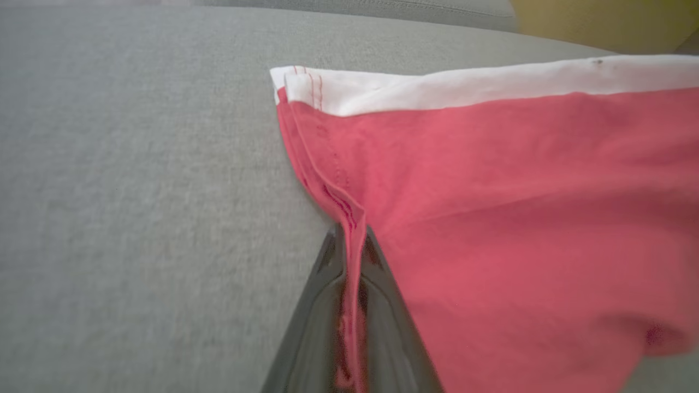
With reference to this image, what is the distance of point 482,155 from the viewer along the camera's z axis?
0.125m

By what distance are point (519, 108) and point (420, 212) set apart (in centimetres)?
8.9

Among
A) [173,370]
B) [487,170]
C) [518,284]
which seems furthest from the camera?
[487,170]

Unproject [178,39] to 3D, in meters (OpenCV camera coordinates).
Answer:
(-0.110, -0.109, 0.166)

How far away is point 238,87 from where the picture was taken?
0.467ft

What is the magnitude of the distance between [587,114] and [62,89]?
274mm

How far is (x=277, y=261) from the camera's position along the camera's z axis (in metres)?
0.095

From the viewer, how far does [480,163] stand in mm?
123

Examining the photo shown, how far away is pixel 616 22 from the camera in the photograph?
16.13 inches

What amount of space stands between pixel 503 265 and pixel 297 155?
9.5 centimetres

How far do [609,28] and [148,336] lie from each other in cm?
69.4

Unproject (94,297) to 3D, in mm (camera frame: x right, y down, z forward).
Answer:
(-80, 28, 80)

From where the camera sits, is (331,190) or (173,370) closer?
(173,370)

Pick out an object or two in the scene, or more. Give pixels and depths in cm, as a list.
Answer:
- red hem [349, 218]: 9.9 cm

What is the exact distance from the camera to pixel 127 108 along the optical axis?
0.405ft

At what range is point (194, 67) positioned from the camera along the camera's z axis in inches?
5.83

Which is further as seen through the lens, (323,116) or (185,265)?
(323,116)

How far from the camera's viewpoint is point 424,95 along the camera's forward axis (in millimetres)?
139
